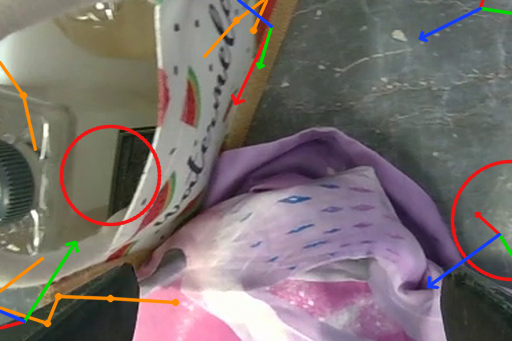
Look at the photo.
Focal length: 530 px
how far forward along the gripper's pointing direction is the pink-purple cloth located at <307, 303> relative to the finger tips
0.063 m
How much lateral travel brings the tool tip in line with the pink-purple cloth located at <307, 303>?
right by 0.010 m
